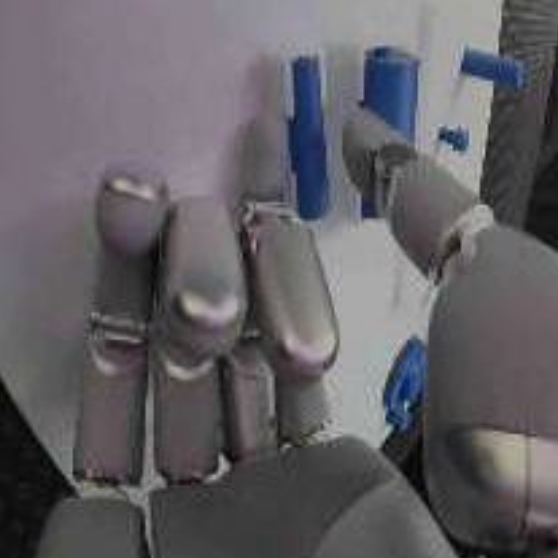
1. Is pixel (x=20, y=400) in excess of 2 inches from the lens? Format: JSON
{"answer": true}
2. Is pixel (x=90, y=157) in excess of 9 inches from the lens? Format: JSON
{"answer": false}
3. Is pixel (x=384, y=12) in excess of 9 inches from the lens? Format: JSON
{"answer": false}
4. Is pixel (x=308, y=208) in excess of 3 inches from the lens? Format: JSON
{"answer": true}
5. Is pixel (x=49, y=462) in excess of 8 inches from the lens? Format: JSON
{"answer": false}
